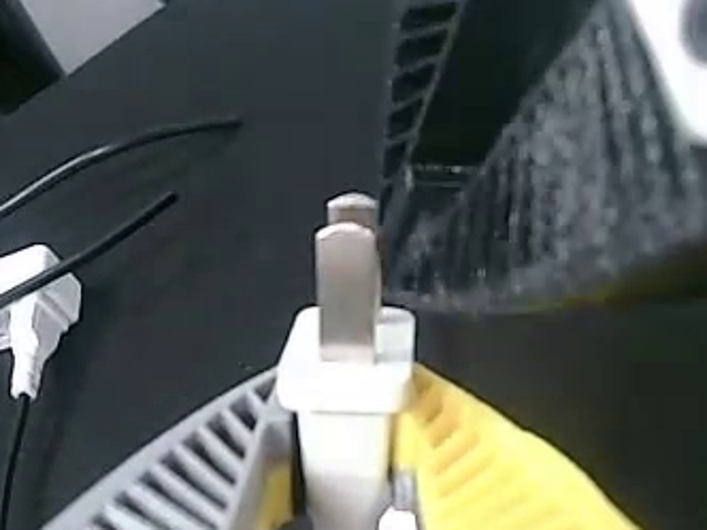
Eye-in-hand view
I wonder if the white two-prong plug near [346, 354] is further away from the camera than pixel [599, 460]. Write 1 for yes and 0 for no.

0

